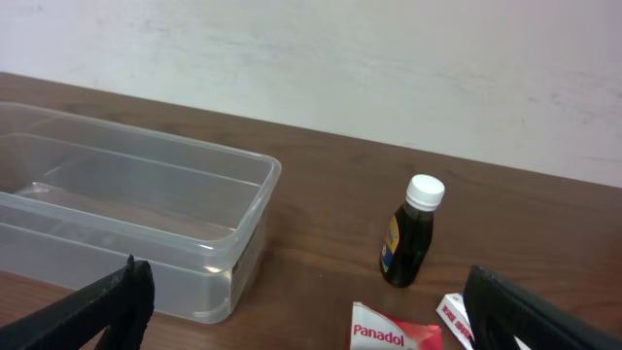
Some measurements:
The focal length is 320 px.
Counting pixel columns from the left edge, does the container near (118, 190) come before the middle column? yes
If I draw an arrow from the bottle near (409, 234) to the gripper, does it point right or left? left
